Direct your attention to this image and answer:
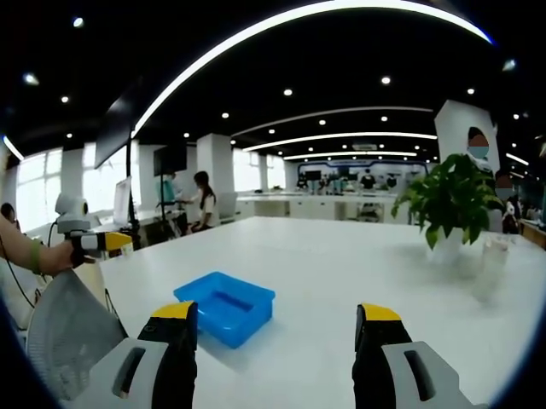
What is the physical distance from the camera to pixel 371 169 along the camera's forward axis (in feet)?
15.46

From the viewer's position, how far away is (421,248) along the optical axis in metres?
0.53

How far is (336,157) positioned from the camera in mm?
5185

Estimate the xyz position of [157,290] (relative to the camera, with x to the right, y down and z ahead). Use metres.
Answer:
(-0.304, 0.190, 0.365)

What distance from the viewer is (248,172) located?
5.42m

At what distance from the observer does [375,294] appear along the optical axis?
1.098 feet

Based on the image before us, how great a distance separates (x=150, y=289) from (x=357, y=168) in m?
5.64

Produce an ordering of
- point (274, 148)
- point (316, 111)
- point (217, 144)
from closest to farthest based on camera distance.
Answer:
point (316, 111), point (217, 144), point (274, 148)

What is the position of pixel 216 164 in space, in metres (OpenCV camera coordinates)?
(-1.394, -1.269, 3.971)

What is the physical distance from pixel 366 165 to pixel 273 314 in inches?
218.17

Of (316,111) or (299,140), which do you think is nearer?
(316,111)

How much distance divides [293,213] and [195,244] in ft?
7.76

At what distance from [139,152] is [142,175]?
1.907 feet

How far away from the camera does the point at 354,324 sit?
10.15 inches

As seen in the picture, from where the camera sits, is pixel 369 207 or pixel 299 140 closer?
pixel 369 207

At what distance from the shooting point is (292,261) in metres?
0.56

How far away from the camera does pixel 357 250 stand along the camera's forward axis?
60.4 centimetres
